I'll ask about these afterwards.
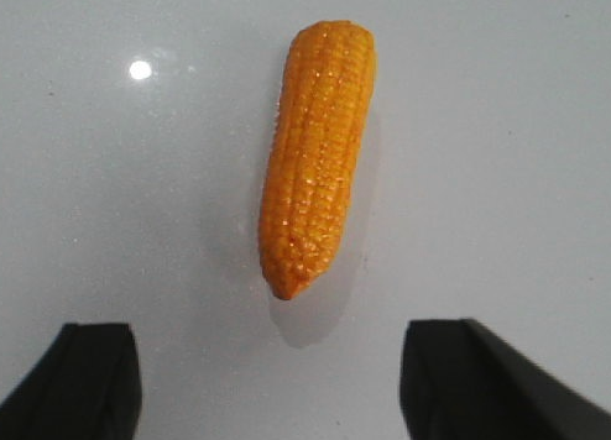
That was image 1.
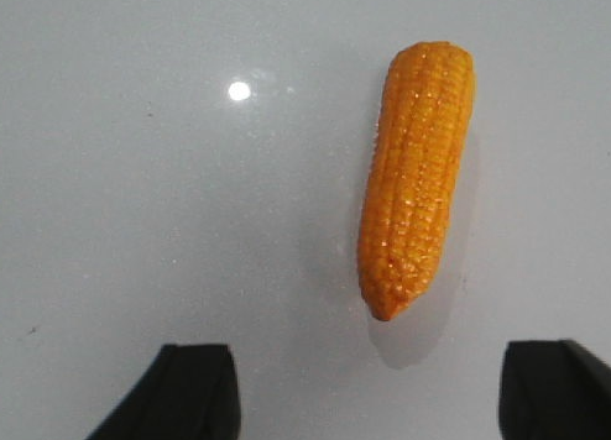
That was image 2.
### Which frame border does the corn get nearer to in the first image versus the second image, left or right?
left

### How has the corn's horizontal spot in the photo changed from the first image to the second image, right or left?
right

